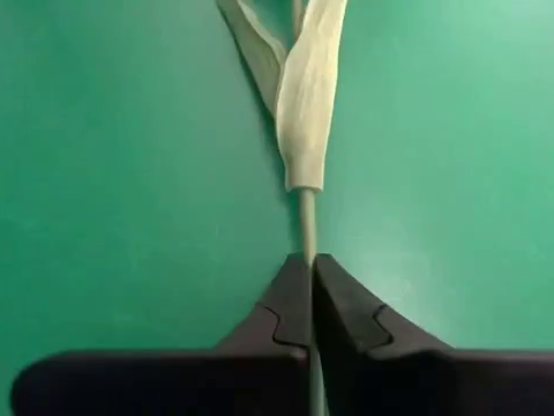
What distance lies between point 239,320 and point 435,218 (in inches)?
2.55

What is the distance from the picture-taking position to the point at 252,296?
0.333 feet

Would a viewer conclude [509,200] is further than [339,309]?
Yes

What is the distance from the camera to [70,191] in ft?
0.368

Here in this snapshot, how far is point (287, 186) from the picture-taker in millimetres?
110

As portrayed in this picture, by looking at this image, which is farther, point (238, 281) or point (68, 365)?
point (238, 281)

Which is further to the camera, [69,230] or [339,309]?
[69,230]

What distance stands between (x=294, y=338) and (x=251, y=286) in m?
0.042

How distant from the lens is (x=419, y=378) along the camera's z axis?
0.141 ft

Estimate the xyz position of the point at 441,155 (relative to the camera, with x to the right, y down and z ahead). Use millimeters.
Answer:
(53, -17, 120)

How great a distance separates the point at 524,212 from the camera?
0.113m

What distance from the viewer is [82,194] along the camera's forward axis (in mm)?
112

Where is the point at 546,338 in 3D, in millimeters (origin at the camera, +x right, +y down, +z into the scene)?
(73, 35, 99)

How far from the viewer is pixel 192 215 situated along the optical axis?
4.36 inches

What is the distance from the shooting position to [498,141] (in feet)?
0.404

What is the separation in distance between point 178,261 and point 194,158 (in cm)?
3.3

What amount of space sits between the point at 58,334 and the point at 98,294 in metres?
0.014

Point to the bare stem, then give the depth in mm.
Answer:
(307, 225), 107 mm
